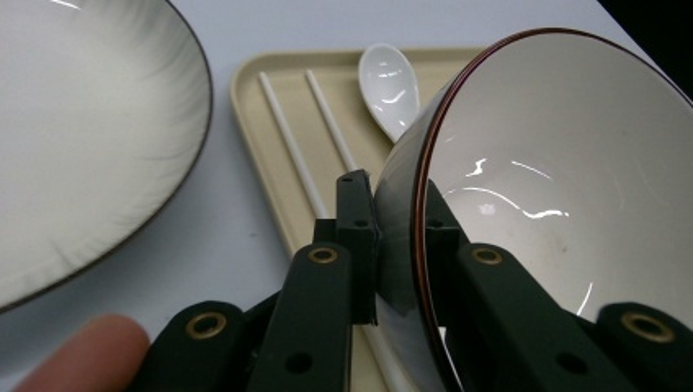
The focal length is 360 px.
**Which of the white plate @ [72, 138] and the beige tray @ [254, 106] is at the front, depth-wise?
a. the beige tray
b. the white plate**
b. the white plate

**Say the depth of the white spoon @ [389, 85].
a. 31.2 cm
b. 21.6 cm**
b. 21.6 cm

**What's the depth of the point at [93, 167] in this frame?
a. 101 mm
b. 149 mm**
b. 149 mm

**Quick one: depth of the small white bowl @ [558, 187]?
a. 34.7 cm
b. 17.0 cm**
b. 17.0 cm

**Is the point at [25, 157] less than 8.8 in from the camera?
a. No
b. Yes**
b. Yes

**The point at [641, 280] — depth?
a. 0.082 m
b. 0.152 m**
b. 0.152 m

